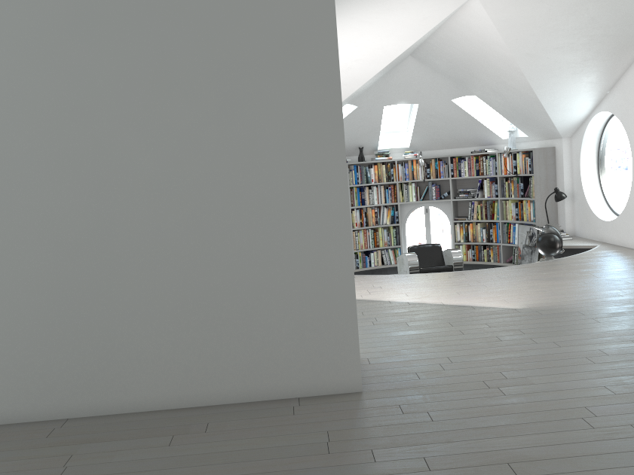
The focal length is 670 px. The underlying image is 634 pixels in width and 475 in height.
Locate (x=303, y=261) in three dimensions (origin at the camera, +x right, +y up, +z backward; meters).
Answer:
(-0.08, -0.13, -3.73)

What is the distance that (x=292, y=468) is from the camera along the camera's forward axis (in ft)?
9.50

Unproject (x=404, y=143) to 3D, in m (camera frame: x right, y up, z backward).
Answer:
(1.58, 1.70, -12.03)

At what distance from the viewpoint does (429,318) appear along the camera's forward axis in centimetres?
549

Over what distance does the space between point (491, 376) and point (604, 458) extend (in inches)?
45.9

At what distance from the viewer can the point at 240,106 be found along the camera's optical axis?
363cm

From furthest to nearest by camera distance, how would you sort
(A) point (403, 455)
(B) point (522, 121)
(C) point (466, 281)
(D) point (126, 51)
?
1. (B) point (522, 121)
2. (C) point (466, 281)
3. (D) point (126, 51)
4. (A) point (403, 455)

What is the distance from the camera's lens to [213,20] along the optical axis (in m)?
3.58

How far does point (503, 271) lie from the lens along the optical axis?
7433mm

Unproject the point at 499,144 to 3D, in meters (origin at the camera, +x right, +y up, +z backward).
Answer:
(3.12, 1.59, -11.41)

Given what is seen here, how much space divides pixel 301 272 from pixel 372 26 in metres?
3.98

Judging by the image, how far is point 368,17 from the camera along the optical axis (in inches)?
264

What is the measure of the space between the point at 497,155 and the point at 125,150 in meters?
8.51

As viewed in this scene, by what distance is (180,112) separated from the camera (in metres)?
3.62

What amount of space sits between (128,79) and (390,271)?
8.87m

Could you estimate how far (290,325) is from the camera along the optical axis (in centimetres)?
376

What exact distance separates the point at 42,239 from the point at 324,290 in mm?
1565

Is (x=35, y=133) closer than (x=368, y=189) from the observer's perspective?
Yes

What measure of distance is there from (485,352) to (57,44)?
10.4 feet

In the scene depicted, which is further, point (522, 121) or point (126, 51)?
point (522, 121)

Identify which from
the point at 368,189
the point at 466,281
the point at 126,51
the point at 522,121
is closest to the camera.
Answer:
the point at 126,51

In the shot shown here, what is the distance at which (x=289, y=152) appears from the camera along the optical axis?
144 inches
